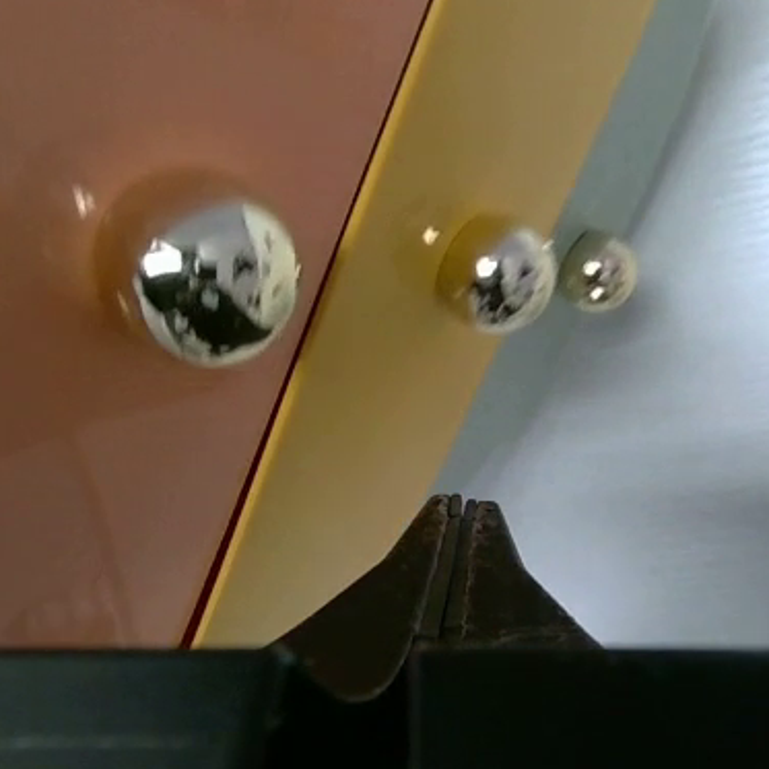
The lateral offset of the brown drawer at (97, 192) from the gripper fingertips is 0.041 meters left.
